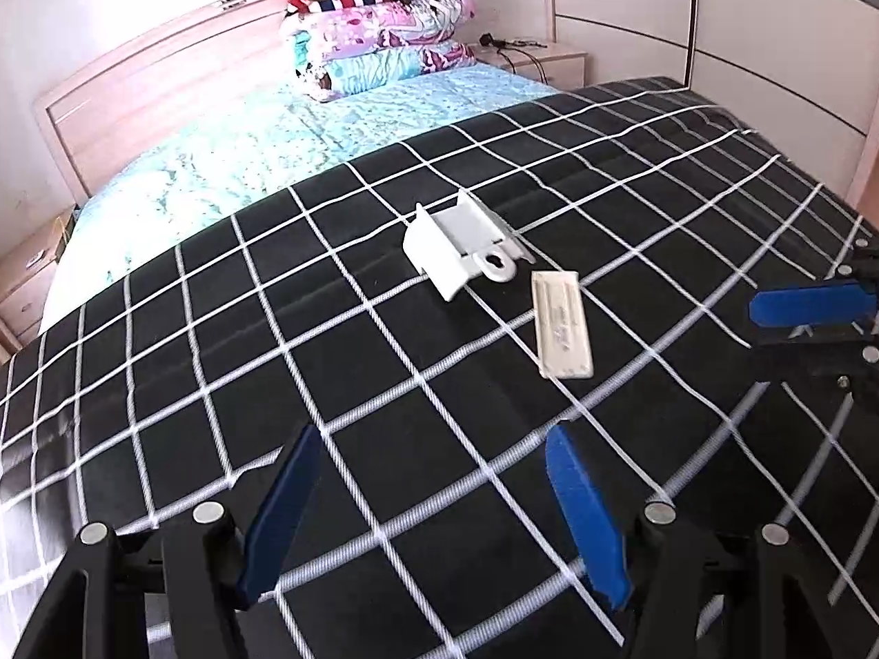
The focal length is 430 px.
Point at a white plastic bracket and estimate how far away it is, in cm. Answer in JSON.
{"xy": [463, 241], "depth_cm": 21.1}
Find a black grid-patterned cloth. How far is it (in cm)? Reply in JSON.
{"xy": [432, 609], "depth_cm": 12.4}
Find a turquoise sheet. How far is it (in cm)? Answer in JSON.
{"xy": [276, 139], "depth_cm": 105.6}
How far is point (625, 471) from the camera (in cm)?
14.8
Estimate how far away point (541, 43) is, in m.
1.717
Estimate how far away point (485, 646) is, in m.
0.113
